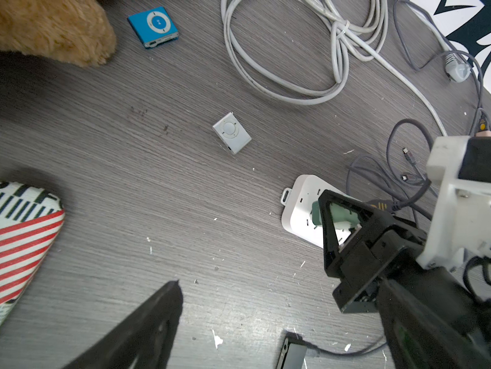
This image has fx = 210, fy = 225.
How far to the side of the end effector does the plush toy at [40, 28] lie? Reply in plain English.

I need to move sideways to line up with the plush toy at [40, 28], and the move is 18.1 cm to the left.

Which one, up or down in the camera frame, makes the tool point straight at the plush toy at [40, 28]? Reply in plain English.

To aim directly at the plush toy at [40, 28], the end effector must shift, in its own camera frame, up.

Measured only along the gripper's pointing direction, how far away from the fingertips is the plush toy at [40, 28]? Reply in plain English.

The forward offset of the plush toy at [40, 28] from the gripper's fingertips along the gripper's pointing direction is 12.7 cm.

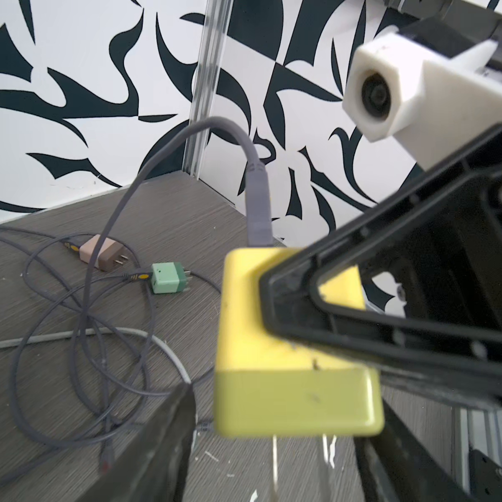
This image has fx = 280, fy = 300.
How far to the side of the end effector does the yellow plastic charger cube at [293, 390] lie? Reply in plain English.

I need to move sideways to line up with the yellow plastic charger cube at [293, 390], and the move is 0.6 cm to the right.

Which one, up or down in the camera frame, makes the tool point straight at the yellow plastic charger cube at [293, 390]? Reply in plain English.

To aim directly at the yellow plastic charger cube at [293, 390], the end effector must shift, in its own camera frame, up.

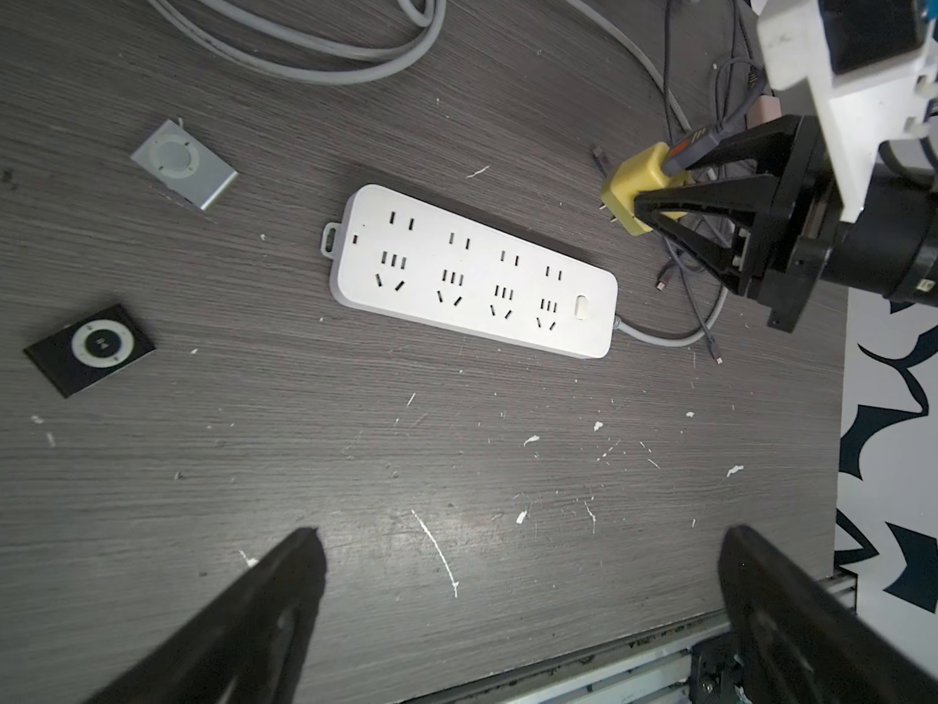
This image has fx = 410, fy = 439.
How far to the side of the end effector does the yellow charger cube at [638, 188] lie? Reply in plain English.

I need to move sideways to line up with the yellow charger cube at [638, 188], and the move is 7.5 cm to the right.

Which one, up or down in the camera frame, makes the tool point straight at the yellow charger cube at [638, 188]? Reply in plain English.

To aim directly at the yellow charger cube at [638, 188], the end effector must shift, in its own camera frame, up.

